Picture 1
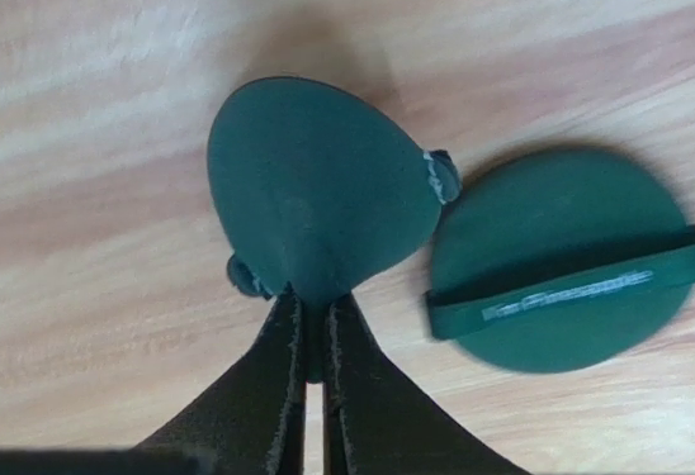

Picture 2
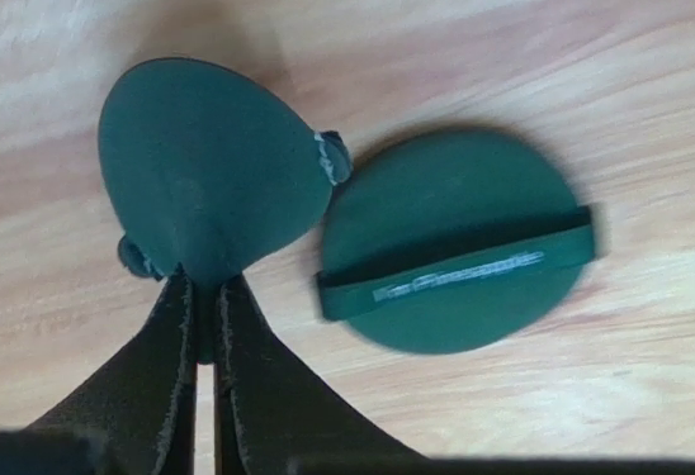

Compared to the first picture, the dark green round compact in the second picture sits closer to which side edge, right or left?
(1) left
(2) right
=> 1
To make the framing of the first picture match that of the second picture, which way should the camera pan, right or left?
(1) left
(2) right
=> 2
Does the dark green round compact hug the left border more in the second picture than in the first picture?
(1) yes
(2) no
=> 1
